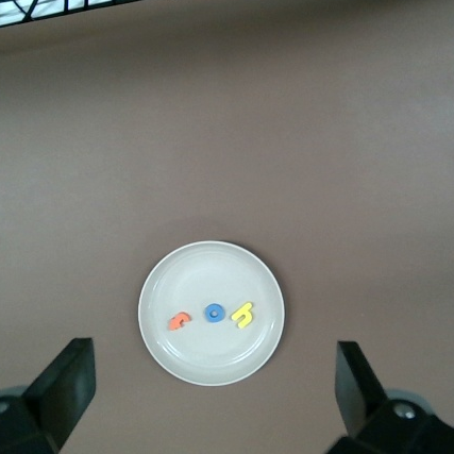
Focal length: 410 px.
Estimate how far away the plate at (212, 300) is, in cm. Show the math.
Physical span ≈ 19.9 cm
Opposite edges: (138, 313), (284, 313)
Span in pixels = 284 − 138 = 146 px
Distance from the camera = focal length × physical span / span in pixels = 410 × 19.9 / 146 = 55.9 cm
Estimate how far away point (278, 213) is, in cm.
57.9
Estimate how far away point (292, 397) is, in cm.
58.1
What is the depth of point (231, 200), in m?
0.580
